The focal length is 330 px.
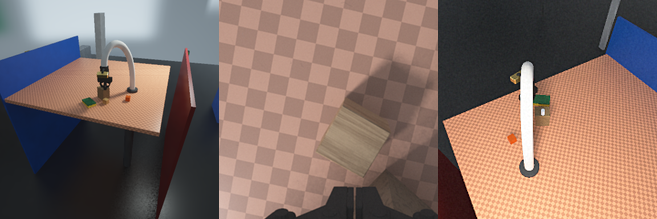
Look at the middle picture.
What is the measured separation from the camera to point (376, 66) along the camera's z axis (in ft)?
0.73

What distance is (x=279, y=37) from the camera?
22.5 centimetres

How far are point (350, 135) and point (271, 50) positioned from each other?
0.08 meters

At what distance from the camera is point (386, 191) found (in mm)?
202

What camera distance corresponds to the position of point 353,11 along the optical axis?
0.710ft

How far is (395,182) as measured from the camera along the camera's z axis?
22.2cm

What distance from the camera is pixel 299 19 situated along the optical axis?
0.22 metres

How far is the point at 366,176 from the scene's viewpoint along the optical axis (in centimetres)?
23.7

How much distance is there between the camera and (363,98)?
0.23 meters

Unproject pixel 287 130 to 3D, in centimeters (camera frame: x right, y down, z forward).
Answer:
(-2.9, 1.5, 23.7)

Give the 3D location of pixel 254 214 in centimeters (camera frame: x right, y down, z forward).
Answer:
(-5.4, 7.8, 25.1)

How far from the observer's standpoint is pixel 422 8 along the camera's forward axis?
21.1cm

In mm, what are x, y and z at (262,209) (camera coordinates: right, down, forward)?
(-48, 74, 250)
